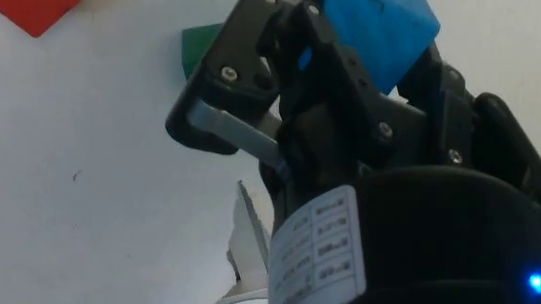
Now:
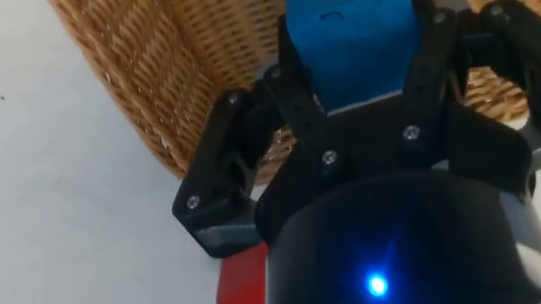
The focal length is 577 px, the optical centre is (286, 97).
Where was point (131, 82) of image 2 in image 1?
out of view
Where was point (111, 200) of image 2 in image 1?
out of view
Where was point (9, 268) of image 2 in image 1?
out of view
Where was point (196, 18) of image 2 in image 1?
out of view
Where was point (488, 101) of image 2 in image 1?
out of view
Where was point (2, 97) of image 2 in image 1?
out of view
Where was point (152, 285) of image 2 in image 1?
out of view
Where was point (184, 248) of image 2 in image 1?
out of view
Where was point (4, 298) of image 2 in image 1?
out of view
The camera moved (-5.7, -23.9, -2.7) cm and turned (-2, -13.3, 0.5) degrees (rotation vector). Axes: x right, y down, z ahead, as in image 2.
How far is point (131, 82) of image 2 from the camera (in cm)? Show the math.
Same point in image 1: out of view, so can't triangulate
Depth by eye ≈ 30.8 cm
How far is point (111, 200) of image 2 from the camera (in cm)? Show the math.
Same point in image 1: out of view, so can't triangulate
Depth by eye ≈ 45.4 cm
